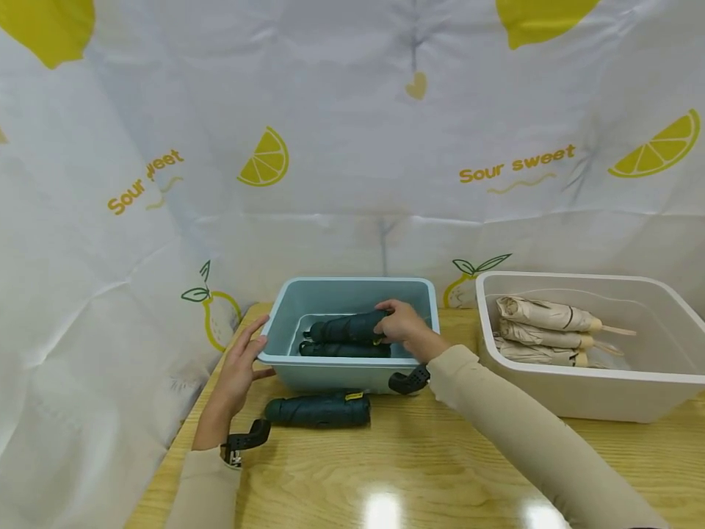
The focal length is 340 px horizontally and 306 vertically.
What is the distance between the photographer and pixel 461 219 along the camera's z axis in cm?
58.9

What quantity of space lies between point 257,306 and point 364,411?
38.5 cm

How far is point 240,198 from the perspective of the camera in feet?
2.095

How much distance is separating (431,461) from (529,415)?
237 millimetres

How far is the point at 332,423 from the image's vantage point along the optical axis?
55.9 cm

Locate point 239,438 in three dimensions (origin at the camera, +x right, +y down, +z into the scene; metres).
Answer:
(-0.155, 0.269, 0.492)

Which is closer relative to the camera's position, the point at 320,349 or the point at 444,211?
the point at 444,211

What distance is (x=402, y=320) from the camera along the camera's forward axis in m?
0.516

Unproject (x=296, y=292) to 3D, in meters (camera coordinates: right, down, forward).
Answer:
(-0.111, 0.062, 0.699)

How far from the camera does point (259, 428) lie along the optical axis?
51.2cm

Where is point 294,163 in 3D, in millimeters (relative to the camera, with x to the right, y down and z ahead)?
(-95, -184, 577)

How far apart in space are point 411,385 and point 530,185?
0.386 meters

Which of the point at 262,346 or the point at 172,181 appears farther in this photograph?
the point at 172,181

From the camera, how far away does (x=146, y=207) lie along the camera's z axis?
1.846ft

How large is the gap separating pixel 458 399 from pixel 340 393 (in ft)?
0.755

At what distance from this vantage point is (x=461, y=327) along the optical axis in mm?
696

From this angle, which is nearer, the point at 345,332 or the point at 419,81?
the point at 419,81

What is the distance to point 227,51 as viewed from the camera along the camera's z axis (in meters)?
0.465

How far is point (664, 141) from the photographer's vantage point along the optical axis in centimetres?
47.8

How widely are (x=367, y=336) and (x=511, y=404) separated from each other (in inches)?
11.74

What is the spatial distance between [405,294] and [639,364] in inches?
17.31
